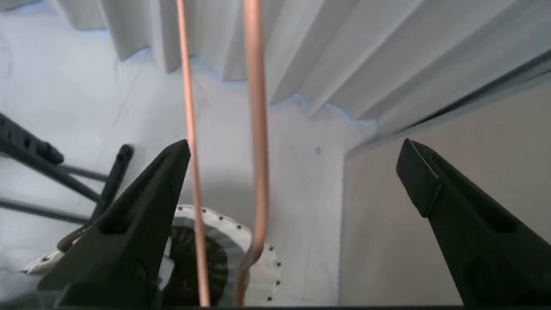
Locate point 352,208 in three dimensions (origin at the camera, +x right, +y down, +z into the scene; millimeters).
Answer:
(322, 222, 1135)

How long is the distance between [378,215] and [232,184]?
0.554 m

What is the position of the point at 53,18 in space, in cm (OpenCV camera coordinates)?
(-83.1, -51.4, 102.1)

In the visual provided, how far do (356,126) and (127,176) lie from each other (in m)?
1.008

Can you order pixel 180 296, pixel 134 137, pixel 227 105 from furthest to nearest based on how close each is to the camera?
pixel 227 105, pixel 134 137, pixel 180 296

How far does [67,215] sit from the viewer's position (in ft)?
2.812

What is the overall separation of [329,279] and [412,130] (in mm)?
645

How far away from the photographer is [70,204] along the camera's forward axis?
0.874 m

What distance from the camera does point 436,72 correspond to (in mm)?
932

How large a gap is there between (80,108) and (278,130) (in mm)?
744

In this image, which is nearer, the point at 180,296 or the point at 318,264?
the point at 180,296

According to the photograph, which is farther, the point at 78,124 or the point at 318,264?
the point at 318,264

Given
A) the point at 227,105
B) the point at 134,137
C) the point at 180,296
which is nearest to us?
the point at 180,296

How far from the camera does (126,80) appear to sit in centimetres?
104.7

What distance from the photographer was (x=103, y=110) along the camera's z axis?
98.9 centimetres

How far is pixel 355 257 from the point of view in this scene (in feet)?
3.425

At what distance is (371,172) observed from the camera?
3.599ft

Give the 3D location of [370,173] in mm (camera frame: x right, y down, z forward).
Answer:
(383, 74, 1096)

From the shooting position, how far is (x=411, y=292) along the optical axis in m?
0.797

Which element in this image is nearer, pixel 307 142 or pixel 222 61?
pixel 222 61

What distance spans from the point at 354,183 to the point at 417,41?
0.587 metres

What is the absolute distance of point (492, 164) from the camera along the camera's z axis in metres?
0.692

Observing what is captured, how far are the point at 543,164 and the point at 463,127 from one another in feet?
0.738
